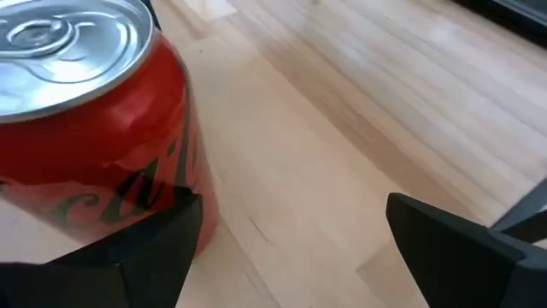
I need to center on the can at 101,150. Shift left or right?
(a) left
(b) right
a

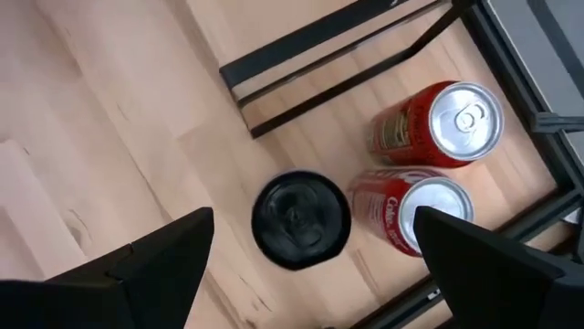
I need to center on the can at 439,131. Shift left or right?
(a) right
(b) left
a

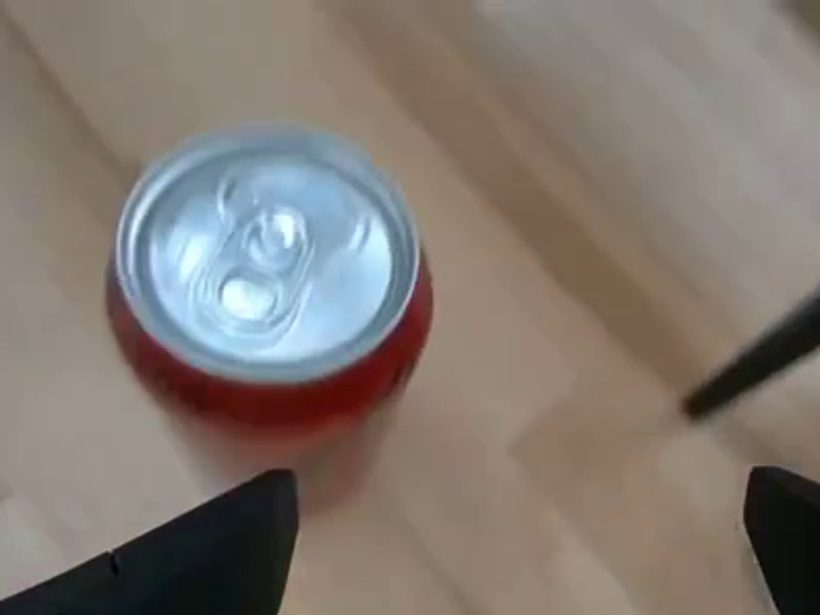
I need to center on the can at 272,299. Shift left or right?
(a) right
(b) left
b

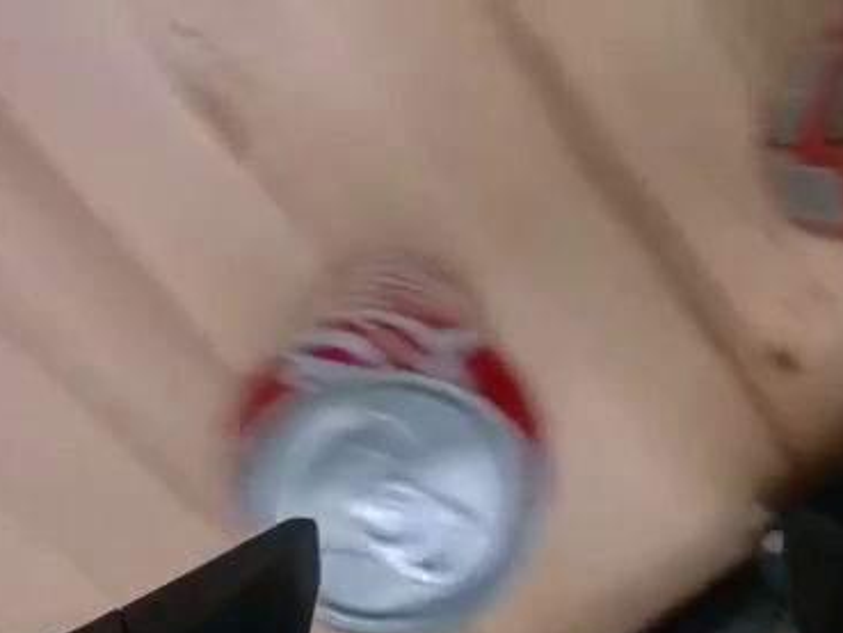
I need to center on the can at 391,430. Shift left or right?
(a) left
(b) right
a

